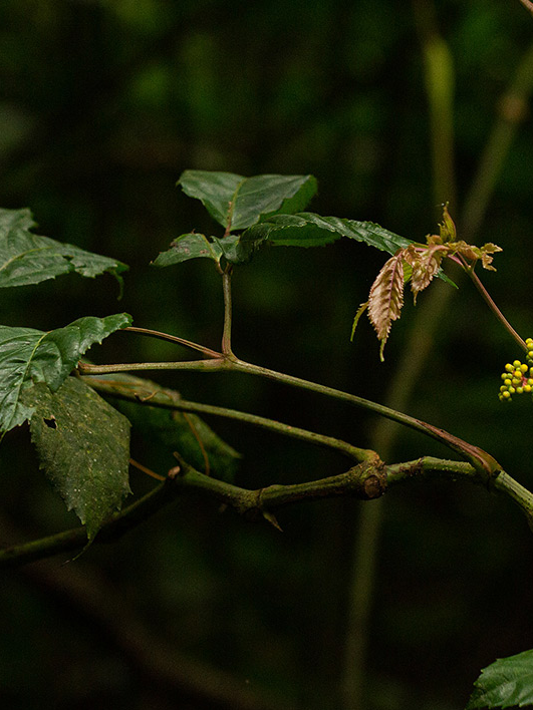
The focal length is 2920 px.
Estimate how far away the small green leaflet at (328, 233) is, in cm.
115.3
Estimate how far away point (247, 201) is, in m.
1.22
